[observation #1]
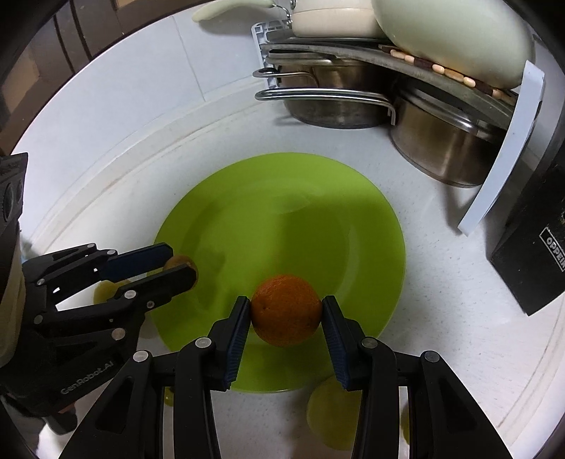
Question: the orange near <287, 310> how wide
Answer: 3.6 centimeters

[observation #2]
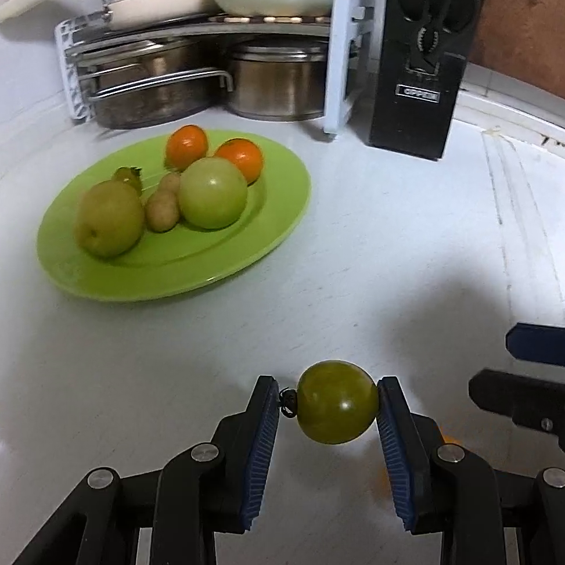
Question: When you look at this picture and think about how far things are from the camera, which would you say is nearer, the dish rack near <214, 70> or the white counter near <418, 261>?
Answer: The white counter

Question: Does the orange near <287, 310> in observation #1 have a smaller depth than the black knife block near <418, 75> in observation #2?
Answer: Yes

